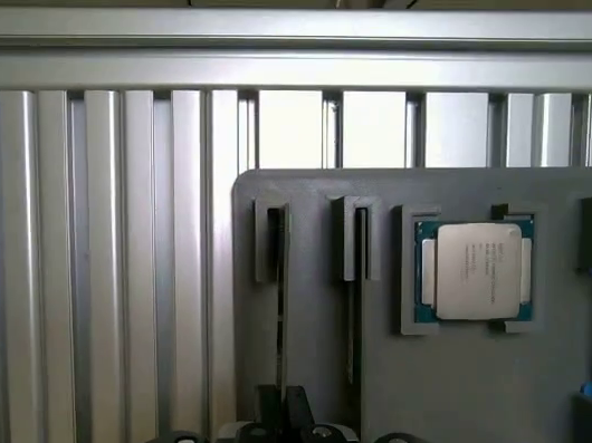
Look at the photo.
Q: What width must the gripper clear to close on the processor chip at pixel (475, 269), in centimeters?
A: 3.8 centimeters
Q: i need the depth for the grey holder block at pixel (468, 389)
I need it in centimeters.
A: 20.6 centimeters
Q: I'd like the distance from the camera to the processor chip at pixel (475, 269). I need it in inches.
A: 7.4 inches
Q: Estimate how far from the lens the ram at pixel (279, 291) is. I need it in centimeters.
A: 19.8 centimeters
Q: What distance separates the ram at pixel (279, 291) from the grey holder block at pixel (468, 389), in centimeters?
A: 10.2 centimeters
